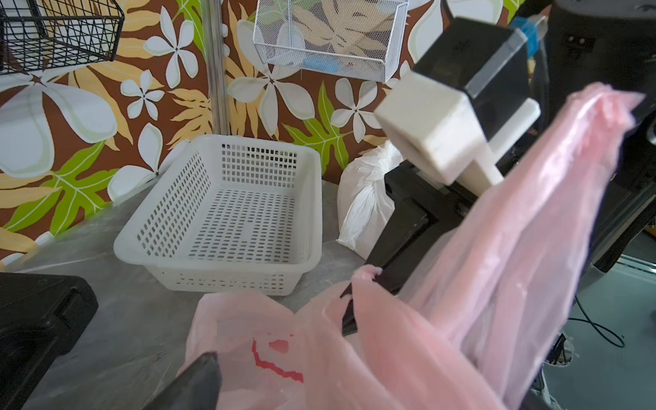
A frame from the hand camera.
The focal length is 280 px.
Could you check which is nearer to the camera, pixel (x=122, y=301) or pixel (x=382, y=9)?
pixel (x=122, y=301)
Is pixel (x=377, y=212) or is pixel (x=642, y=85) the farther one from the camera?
pixel (x=377, y=212)
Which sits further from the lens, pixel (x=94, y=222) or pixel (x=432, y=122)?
pixel (x=94, y=222)
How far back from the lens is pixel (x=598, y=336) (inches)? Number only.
18.6
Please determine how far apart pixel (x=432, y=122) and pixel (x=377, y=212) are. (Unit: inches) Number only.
15.9
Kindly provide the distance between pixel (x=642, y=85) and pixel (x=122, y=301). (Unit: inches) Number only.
22.2
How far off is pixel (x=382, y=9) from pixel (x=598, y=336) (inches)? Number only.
27.6
